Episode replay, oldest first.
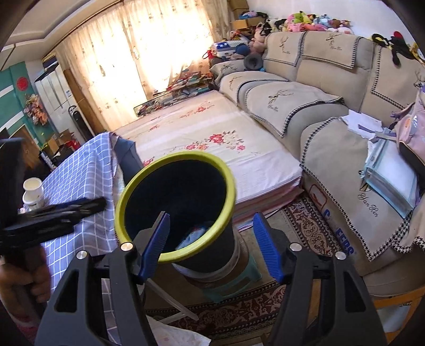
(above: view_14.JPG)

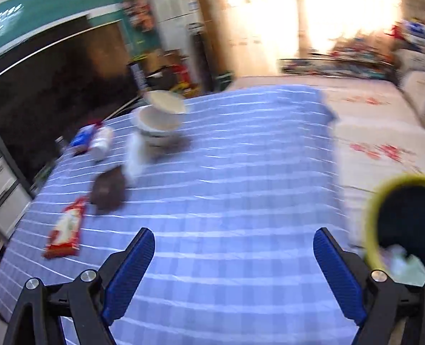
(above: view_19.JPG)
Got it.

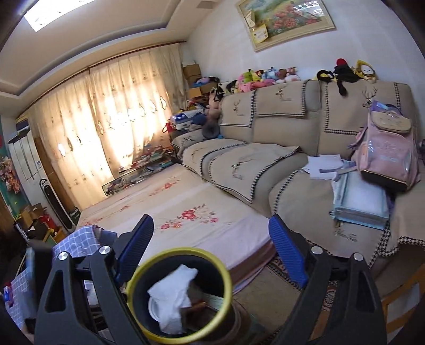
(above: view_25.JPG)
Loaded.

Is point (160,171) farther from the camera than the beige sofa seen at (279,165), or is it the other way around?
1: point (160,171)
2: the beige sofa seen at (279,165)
1
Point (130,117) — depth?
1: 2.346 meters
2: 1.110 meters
1
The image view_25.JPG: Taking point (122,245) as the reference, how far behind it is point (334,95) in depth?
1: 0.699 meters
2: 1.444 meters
1
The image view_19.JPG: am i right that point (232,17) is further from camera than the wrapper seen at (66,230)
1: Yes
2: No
1
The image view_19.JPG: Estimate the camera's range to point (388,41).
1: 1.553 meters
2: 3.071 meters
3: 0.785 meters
1
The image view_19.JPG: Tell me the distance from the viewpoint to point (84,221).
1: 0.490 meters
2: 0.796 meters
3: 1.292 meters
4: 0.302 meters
4
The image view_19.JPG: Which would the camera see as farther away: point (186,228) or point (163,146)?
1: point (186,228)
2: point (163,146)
2
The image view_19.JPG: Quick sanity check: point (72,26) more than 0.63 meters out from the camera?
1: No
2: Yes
2
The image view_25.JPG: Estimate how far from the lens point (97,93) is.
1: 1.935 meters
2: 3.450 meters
1
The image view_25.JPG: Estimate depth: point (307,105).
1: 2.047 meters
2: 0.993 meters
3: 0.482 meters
2
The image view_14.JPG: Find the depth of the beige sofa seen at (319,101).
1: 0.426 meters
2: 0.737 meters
2
